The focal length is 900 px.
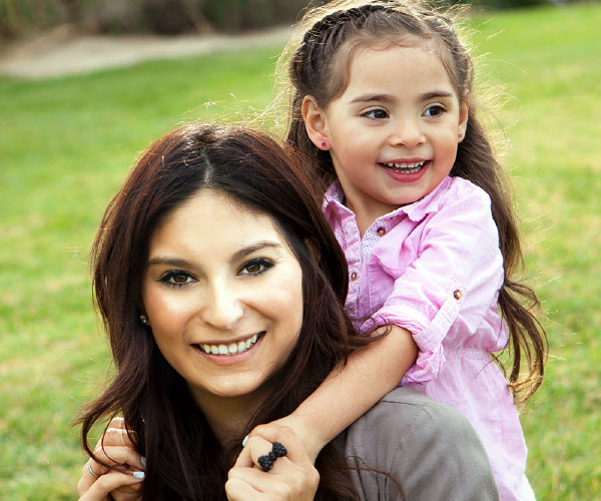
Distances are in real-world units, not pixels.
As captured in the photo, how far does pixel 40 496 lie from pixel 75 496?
15 cm

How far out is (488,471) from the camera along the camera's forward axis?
6.73 ft

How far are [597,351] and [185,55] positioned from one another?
582 inches

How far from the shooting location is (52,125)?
43.4 ft

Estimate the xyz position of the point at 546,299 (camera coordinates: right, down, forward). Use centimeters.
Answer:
(154, 31, 565)

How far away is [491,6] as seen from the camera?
79.2 ft

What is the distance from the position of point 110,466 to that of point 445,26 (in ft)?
5.45

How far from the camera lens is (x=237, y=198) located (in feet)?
7.36

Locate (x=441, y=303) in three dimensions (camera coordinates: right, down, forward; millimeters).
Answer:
(378, 141, 2416)

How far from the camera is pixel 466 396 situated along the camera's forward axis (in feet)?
8.53

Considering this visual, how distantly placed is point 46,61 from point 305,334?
17.2 metres

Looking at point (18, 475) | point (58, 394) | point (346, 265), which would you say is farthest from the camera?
point (58, 394)

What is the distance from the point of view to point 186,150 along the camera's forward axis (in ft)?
7.57

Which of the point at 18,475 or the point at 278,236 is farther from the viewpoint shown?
the point at 18,475

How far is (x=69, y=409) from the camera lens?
4922mm

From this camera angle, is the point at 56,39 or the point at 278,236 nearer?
the point at 278,236

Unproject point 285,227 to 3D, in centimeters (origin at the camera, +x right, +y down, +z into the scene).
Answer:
(-4, -6, 230)

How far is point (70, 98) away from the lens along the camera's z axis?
14.9m

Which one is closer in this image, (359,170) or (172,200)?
(172,200)

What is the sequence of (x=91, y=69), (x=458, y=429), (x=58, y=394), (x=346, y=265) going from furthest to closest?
(x=91, y=69), (x=58, y=394), (x=346, y=265), (x=458, y=429)

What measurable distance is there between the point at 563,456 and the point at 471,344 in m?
1.55

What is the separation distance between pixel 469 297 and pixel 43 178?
8.85 meters

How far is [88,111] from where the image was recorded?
1403cm
